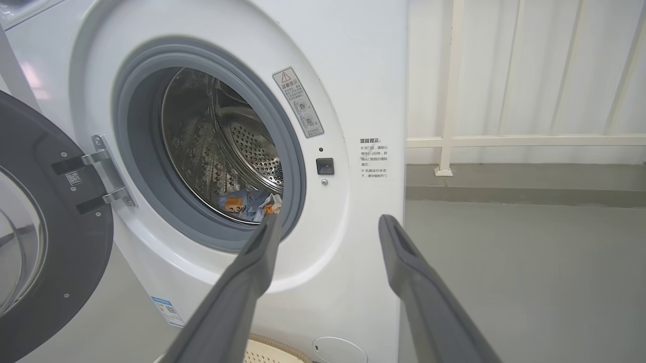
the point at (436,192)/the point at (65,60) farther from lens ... The point at (436,192)
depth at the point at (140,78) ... 32.4 centimetres
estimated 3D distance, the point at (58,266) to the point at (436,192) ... 109.4 centimetres
